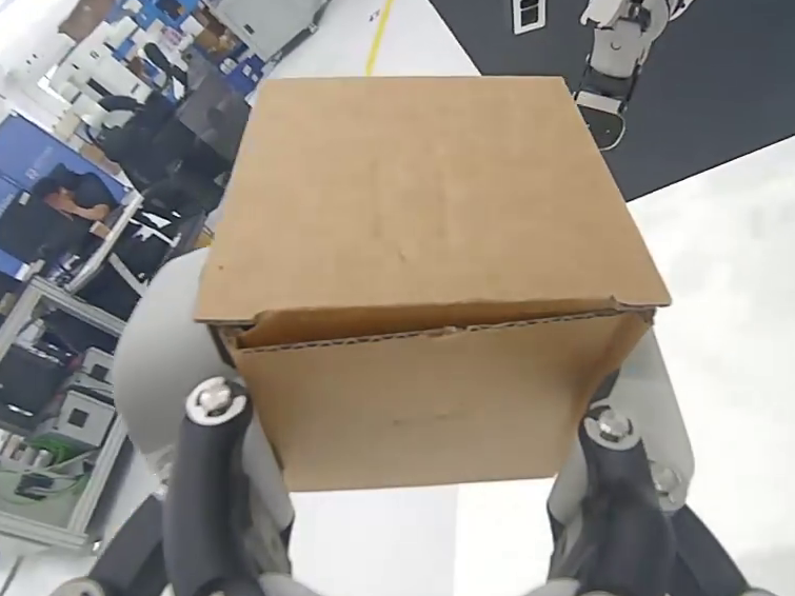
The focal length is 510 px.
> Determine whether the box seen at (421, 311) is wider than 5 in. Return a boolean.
false
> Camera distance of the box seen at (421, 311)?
I'd estimate 85 mm.
